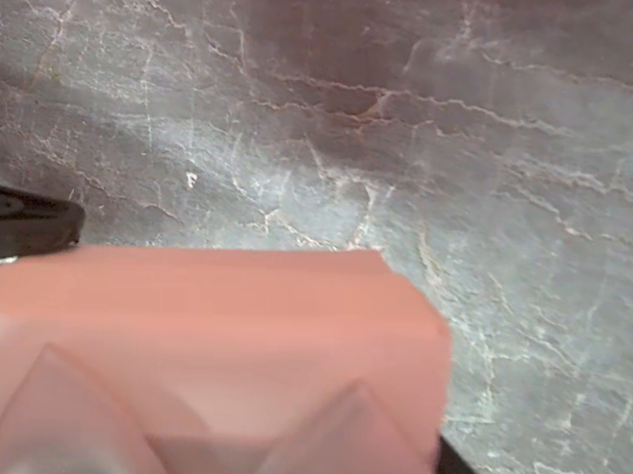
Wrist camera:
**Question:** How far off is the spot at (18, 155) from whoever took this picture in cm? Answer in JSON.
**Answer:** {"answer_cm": 20.5}

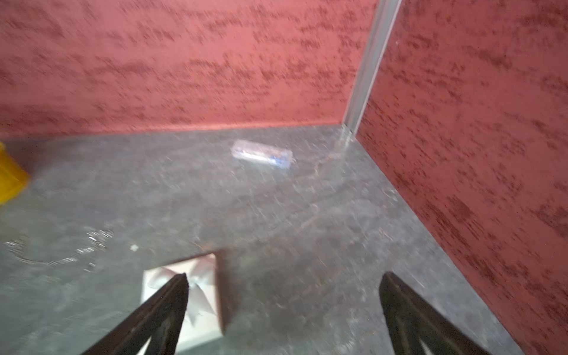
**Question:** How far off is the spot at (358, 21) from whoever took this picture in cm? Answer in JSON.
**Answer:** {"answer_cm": 43.8}

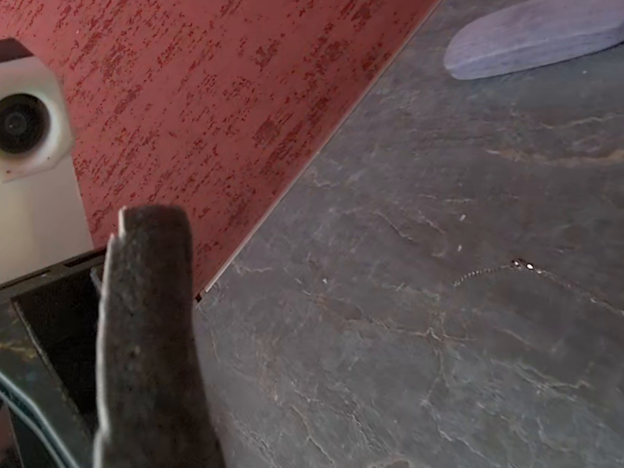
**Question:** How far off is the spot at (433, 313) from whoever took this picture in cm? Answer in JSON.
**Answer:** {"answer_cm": 48.5}

